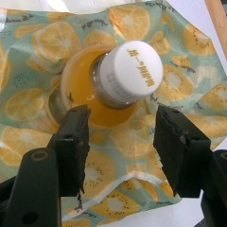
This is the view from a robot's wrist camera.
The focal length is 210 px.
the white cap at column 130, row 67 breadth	3.3 centimetres
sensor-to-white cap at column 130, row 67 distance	10.2 centimetres
